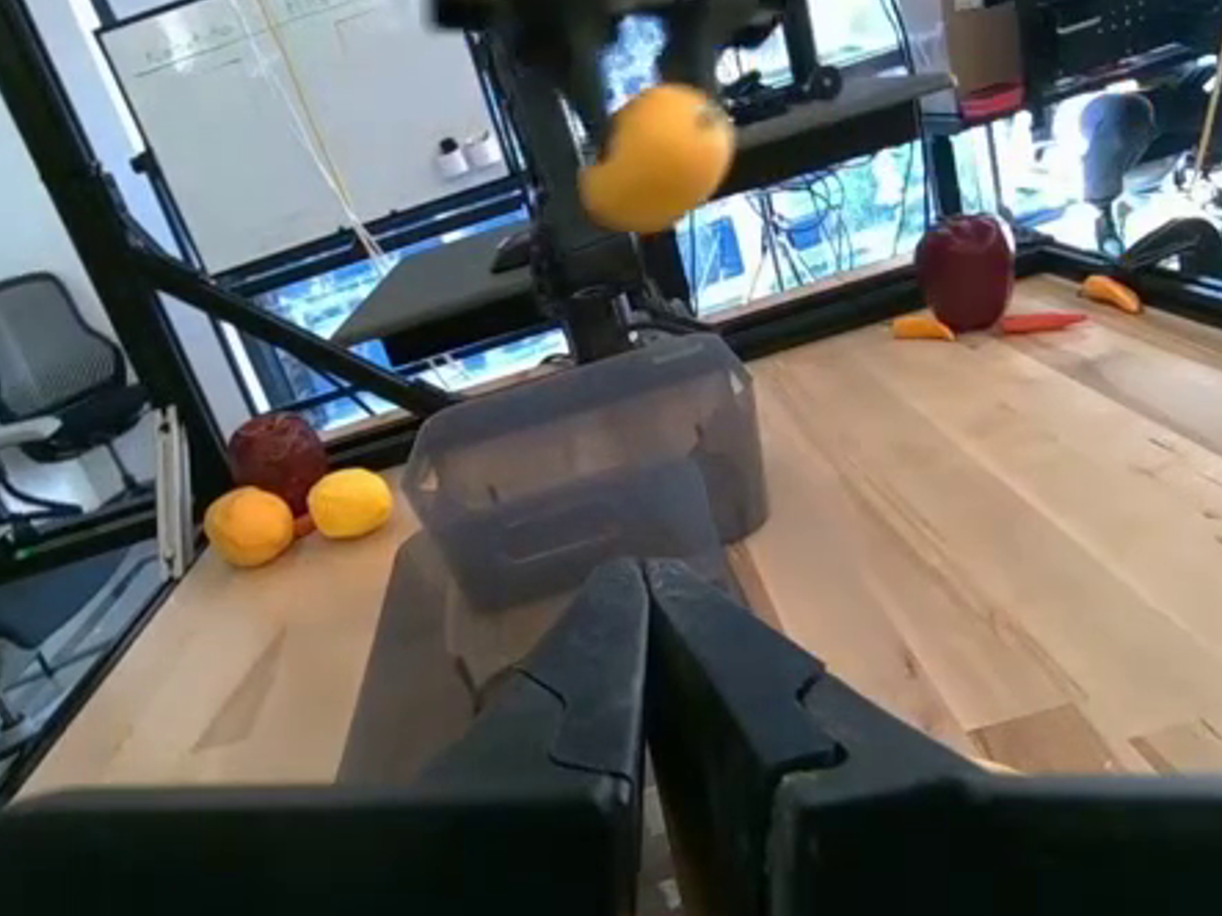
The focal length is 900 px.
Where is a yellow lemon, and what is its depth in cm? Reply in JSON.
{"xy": [351, 498], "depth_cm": 63.6}
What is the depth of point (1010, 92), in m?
2.213
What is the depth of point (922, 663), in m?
0.354
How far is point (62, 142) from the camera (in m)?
0.663
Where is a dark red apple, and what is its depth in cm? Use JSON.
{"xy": [966, 246], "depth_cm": 64.5}
